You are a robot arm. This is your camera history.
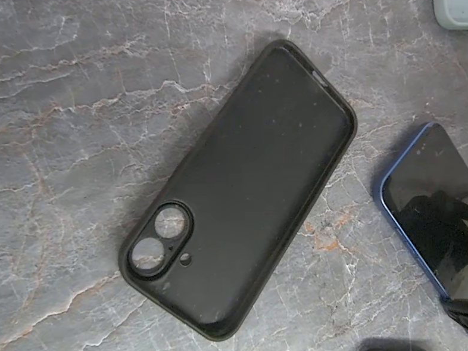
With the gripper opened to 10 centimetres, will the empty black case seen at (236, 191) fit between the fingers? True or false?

True.

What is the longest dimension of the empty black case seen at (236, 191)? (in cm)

~15.5 centimetres.

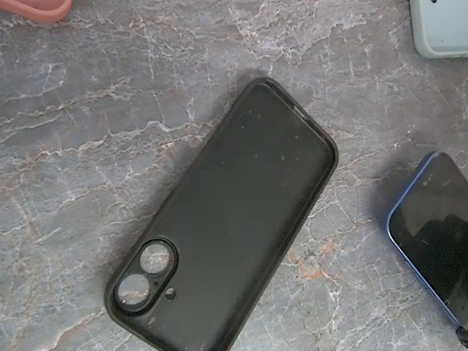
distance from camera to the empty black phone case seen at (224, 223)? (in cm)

~22.9 centimetres.

